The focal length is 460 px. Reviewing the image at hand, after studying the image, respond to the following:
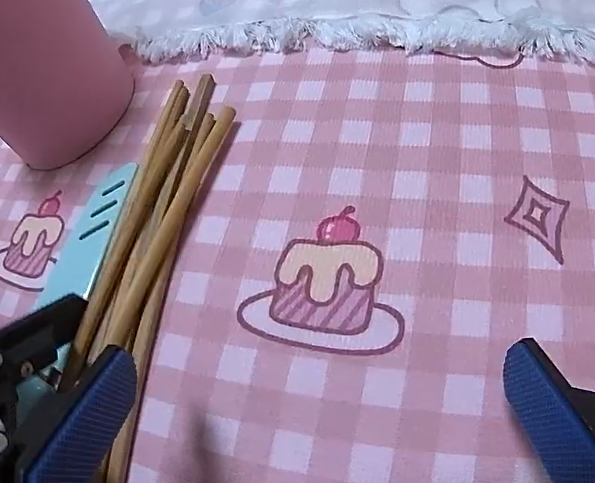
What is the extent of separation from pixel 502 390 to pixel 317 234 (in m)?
0.082

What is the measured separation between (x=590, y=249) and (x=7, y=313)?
9.45 inches

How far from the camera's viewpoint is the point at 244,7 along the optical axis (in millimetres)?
241

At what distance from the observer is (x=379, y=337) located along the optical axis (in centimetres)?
14.0

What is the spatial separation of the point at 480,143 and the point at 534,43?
0.222ft

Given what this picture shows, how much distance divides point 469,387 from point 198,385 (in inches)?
3.38

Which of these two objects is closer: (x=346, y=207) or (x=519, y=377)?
(x=519, y=377)

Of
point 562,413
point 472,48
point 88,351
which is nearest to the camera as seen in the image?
point 562,413

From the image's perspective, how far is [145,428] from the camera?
143 millimetres

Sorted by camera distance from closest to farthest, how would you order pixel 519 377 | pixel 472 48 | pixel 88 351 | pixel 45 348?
1. pixel 519 377
2. pixel 45 348
3. pixel 88 351
4. pixel 472 48

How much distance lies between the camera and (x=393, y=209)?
0.161 m

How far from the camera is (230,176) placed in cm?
18.5

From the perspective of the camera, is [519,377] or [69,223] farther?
[69,223]

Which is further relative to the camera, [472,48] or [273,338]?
[472,48]

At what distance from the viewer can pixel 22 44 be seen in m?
0.159

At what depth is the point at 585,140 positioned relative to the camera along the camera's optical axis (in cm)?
15.3

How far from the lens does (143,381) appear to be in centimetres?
15.1

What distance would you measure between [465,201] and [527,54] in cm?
8.8

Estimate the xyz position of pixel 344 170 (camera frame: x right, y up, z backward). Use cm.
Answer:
(1.8, 2.7, -17.4)

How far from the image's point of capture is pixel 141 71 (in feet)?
0.787

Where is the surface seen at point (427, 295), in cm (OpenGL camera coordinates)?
(4.1, -1.7, -14.3)

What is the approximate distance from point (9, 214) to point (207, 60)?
0.444 feet

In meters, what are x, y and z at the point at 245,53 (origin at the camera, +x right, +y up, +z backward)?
(-0.027, 0.096, -0.222)
